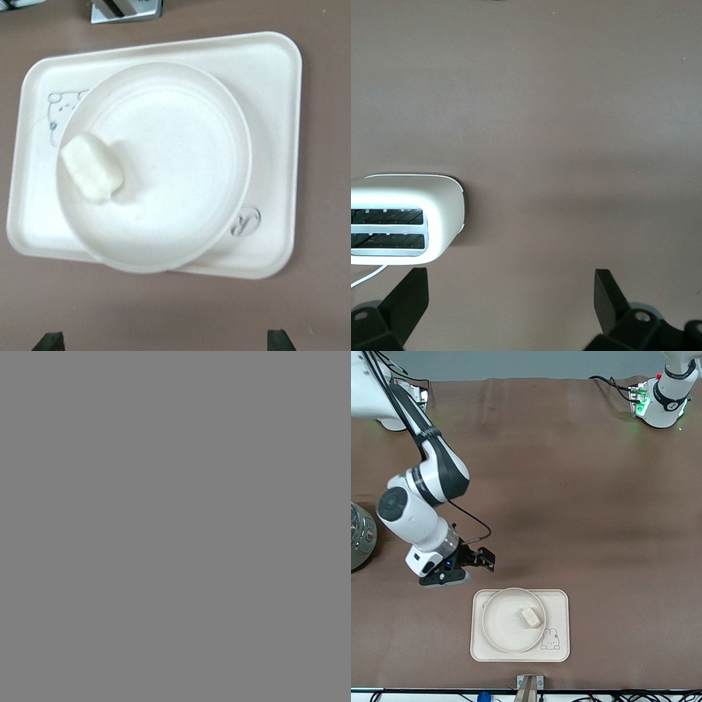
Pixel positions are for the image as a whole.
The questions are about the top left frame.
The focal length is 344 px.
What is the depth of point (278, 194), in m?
0.294
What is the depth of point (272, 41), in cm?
30.8
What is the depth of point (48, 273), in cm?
36.5
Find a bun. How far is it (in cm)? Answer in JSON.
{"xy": [91, 169], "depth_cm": 30.5}
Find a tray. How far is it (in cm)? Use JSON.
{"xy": [276, 131], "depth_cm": 30.0}
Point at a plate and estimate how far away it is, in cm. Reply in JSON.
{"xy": [170, 168], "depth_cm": 32.7}
